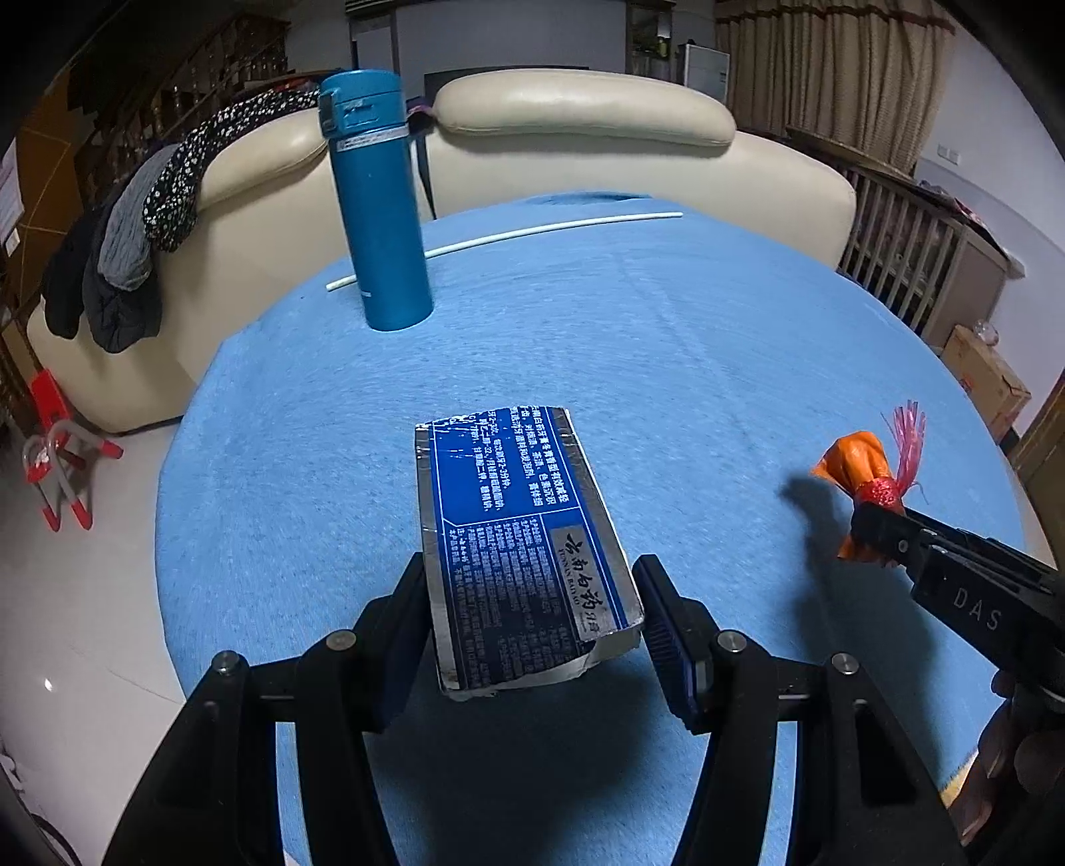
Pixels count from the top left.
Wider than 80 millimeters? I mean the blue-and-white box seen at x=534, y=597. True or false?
false
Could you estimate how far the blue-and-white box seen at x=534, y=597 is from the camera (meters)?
Roughly 0.09 meters.
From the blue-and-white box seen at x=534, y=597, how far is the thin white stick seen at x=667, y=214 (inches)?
Close to 27 inches.
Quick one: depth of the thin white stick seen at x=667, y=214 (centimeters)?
Depth: 56 centimeters.
